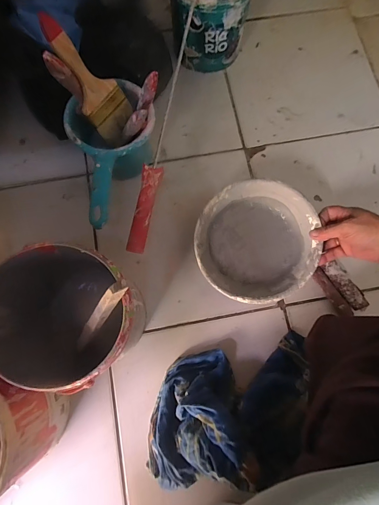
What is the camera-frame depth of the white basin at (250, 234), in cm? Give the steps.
Edge pixels: (193, 244), (322, 244)
True size parallel to the image plane ≈ 22.1 cm
Apparent size = 322 − 193 = 129 px
Focal length ≈ 300 px
Distance = focal length × true size ÷ apparent size = 300 × 22.1 ÷ 129 = 51.4 cm
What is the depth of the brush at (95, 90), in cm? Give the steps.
Edge pixels: (38, 14), (122, 134)
True size parallel to the image plane ≈ 21.1 cm
Apparent size = √((122 − 38)² + (134 − 14)²) = 146 px
Distance = focal length × true size ÷ apparent size = 300 × 21.1 ÷ 146 = 43.4 cm
